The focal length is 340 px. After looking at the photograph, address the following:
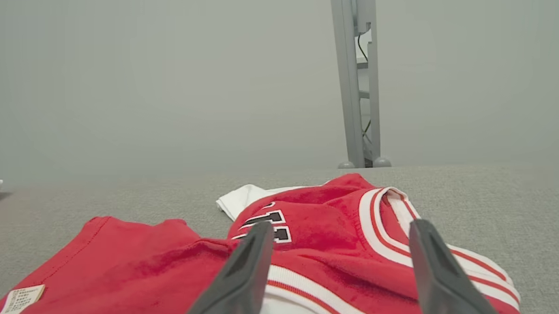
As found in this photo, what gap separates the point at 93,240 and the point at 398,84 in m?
0.528

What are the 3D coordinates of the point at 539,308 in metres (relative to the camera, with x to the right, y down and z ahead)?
(0.153, 0.089, 0.166)

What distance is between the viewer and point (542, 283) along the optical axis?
0.598 feet

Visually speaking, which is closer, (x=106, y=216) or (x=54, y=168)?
(x=106, y=216)

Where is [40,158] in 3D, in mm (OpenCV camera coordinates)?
(-554, 8, 875)

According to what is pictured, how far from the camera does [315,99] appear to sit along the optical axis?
0.656m

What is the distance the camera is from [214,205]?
35.8 cm

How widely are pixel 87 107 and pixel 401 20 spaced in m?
0.654

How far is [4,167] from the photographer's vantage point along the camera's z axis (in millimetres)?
916

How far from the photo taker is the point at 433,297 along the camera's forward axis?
0.072m

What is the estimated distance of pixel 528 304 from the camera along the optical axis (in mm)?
171

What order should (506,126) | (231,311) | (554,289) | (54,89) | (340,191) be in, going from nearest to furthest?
(231,311)
(554,289)
(340,191)
(506,126)
(54,89)

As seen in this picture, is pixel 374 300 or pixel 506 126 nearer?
pixel 374 300

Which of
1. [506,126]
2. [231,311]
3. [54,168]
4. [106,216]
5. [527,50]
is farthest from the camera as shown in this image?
[54,168]

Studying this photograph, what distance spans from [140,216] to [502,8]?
604 mm

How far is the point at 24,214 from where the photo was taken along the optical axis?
0.431 meters

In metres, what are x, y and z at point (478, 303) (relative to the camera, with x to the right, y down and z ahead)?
(0.042, 0.031, 0.063)

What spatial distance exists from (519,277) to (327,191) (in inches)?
6.39

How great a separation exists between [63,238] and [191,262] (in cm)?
21.2

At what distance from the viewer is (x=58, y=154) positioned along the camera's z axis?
2.809 feet

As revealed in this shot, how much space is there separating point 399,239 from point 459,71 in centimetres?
46.9

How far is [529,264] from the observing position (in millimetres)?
198

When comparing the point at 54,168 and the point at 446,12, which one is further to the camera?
the point at 54,168
